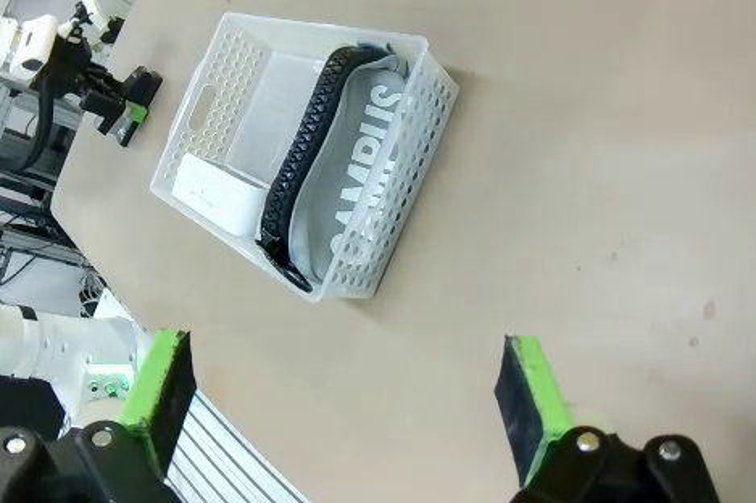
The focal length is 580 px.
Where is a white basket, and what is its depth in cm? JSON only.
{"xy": [257, 73], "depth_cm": 65.3}
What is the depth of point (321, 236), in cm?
43.6
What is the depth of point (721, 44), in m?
0.33
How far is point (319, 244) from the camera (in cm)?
43.4
